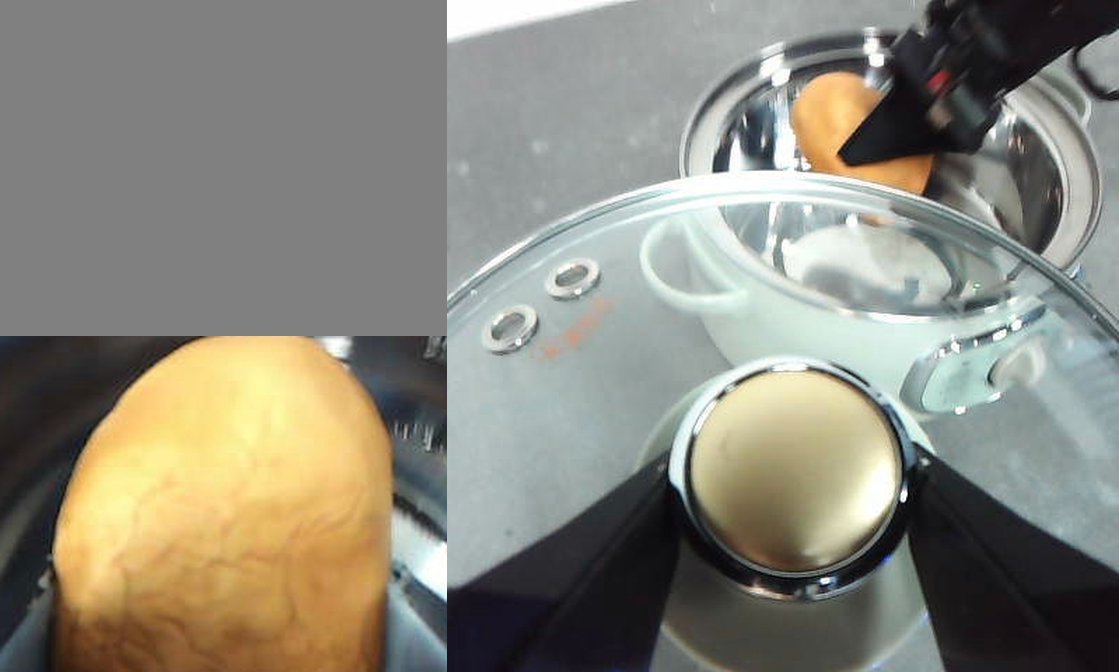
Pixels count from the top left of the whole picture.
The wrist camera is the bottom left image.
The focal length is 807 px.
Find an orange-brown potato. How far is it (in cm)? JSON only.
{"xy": [223, 595], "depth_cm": 10.2}
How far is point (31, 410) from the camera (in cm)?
19.6
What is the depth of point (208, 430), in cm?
10.9
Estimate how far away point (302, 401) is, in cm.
11.2
